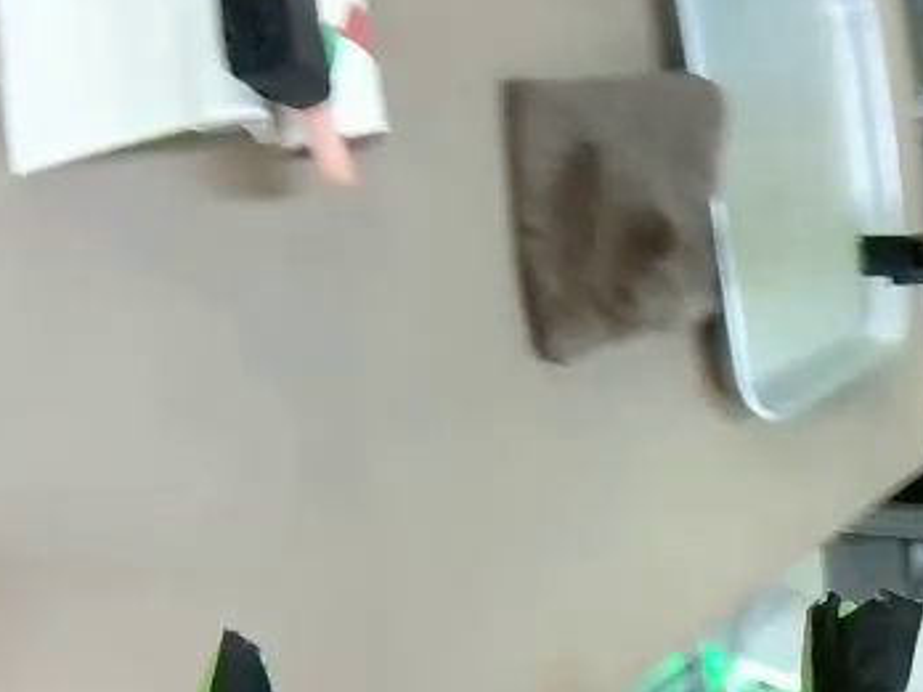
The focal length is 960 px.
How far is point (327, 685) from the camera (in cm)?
43.8
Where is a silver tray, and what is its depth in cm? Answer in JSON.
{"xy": [781, 25], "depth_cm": 72.1}
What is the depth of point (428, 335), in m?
0.48
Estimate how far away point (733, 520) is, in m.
0.69
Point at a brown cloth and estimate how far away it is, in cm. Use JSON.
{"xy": [616, 155], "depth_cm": 55.6}
